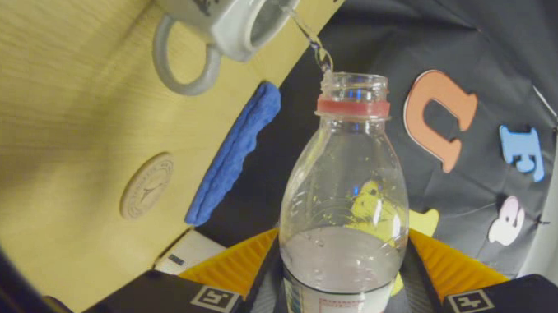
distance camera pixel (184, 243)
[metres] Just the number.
0.569
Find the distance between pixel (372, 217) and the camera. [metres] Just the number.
0.101
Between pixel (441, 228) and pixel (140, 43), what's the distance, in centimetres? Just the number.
95.1
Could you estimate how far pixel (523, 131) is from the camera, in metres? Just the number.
0.891
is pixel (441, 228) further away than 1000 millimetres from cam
no
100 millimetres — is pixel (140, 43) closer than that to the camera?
no
